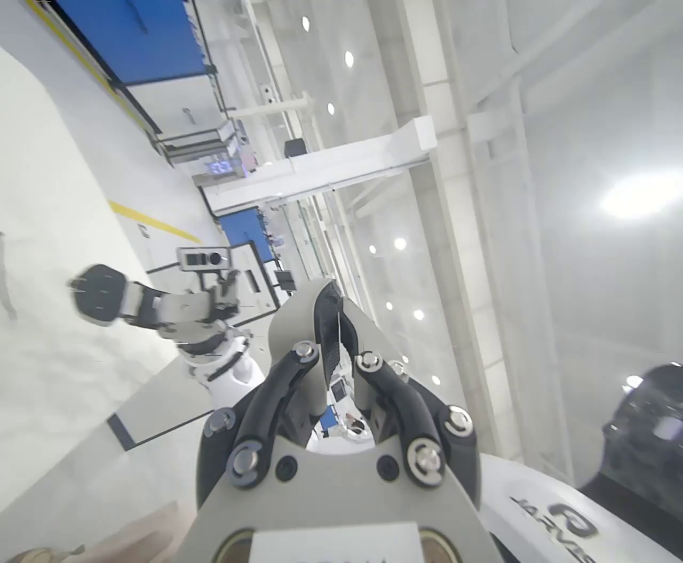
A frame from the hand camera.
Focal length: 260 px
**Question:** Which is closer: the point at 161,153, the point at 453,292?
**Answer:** The point at 161,153 is closest.

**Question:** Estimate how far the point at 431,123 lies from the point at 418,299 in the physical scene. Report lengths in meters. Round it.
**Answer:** approx 2.6 m

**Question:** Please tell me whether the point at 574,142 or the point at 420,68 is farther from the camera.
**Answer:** The point at 420,68 is further.

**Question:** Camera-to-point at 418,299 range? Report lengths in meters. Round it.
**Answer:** Depth: 4.3 m.

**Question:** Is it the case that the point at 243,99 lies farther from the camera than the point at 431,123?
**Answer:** Yes.

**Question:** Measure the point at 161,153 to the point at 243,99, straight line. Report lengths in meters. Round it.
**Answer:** I get 2.3 m.

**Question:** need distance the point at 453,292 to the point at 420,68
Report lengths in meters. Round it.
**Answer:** It comes to 2.9 m.

